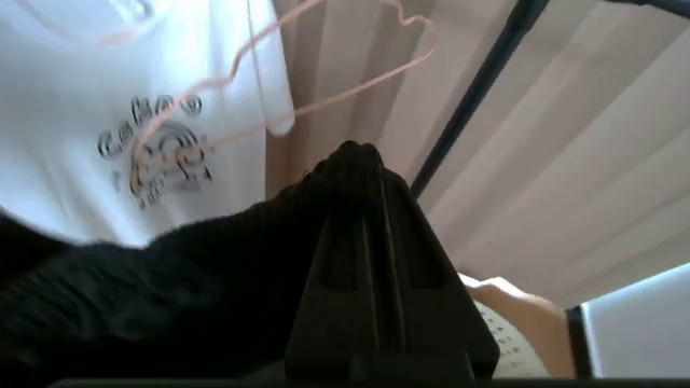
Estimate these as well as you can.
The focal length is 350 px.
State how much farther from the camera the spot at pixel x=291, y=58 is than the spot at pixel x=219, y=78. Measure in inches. ~10.5 inches
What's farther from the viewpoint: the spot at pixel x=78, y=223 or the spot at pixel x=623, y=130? the spot at pixel x=623, y=130
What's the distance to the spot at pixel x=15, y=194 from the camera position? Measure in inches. ~17.2 inches
